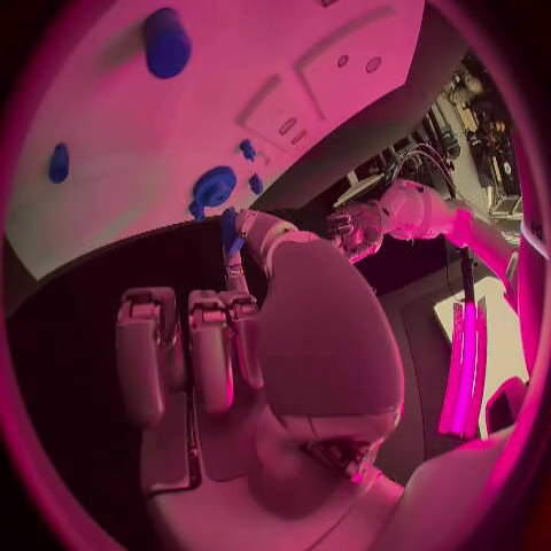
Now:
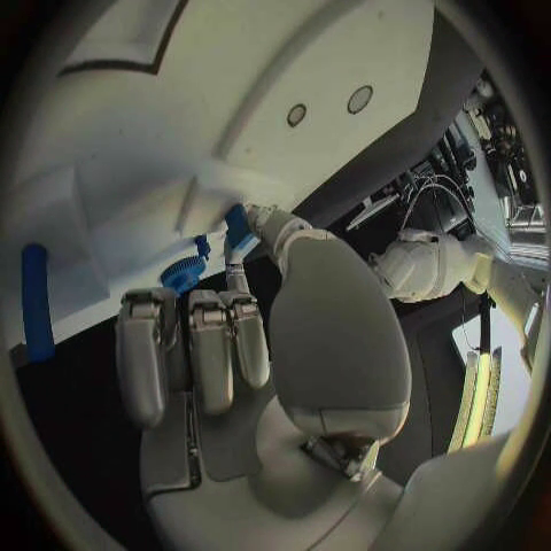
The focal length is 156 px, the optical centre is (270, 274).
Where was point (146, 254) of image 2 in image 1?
[203, 137]
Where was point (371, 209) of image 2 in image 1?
[356, 187]
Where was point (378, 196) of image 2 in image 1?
[363, 175]
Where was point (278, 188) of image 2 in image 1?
[310, 116]
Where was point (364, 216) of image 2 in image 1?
[350, 194]
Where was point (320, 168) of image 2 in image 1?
[338, 111]
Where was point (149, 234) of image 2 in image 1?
[221, 111]
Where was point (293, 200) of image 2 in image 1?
[313, 136]
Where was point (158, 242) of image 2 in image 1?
[219, 128]
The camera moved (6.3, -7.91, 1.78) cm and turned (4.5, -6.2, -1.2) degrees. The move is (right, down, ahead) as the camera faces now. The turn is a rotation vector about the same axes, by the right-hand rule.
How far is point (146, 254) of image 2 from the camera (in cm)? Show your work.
Same point in image 1: (203, 137)
Lens distortion: too large to triangulate
Depth: about 11.1 cm
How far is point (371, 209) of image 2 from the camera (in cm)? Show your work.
Same point in image 1: (356, 187)
Lens distortion: too large to triangulate
Depth: about 124.0 cm
